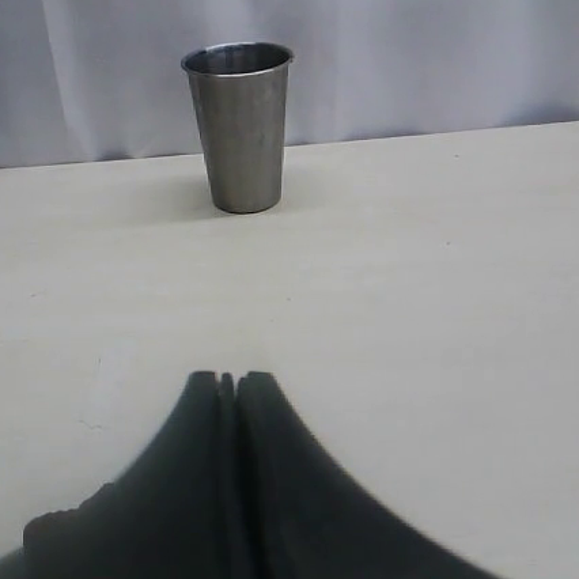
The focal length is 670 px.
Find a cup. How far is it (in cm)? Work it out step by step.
Pixel: (241, 124)
Edges: (237, 44), (237, 214)
Size in the image = 214 - 44 = 170 px
Actual size ≈ 14.2 cm
Depth = focal length * actual size / size in the image = 670 * 14.2 / 170 = 56.0 cm
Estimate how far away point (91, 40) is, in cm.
62.5
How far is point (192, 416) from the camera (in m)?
0.096
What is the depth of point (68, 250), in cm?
54.8
